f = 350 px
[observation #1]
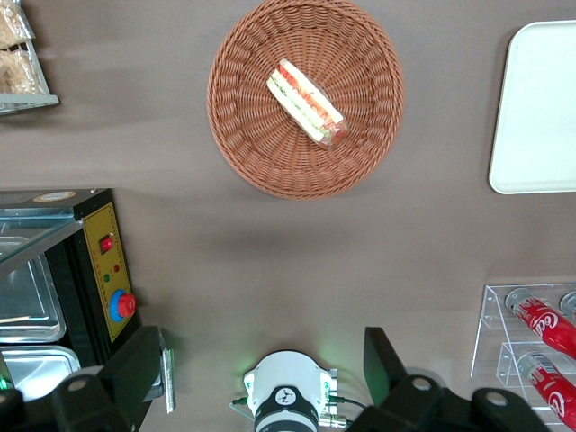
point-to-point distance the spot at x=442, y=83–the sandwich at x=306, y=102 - 24 centimeters
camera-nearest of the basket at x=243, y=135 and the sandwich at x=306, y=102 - The sandwich
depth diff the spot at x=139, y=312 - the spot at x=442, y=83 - 16 centimeters
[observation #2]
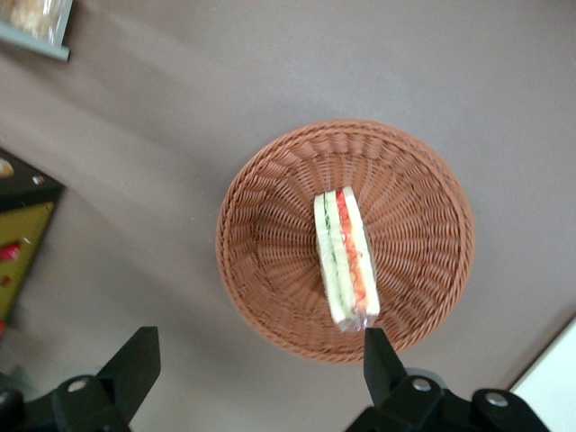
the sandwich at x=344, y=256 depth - 36 centimeters
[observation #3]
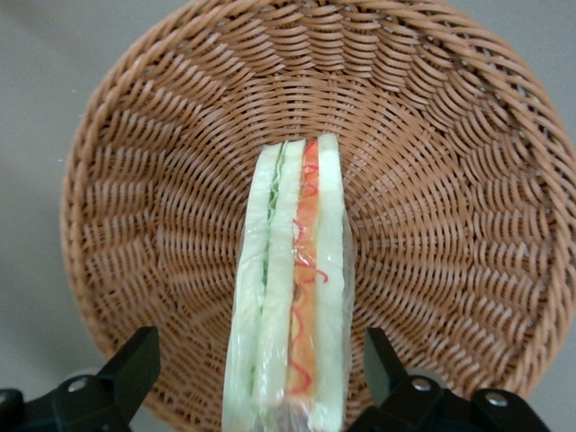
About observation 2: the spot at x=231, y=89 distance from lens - 42 centimeters
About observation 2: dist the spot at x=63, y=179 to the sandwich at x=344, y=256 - 38 centimeters
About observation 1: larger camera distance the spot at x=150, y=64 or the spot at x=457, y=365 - The spot at x=457, y=365
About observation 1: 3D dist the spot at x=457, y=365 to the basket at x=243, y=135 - 65 centimeters
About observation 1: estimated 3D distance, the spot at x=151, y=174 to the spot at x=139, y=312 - 30 centimeters
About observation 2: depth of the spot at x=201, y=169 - 45 centimeters
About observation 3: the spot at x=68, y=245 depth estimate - 22 centimeters
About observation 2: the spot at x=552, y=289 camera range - 45 centimeters
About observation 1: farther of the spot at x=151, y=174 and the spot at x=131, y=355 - The spot at x=151, y=174
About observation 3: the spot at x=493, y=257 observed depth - 21 centimeters
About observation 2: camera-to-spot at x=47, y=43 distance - 39 centimeters
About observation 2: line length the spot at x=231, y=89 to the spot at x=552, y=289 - 48 centimeters
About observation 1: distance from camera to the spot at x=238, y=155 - 56 centimeters
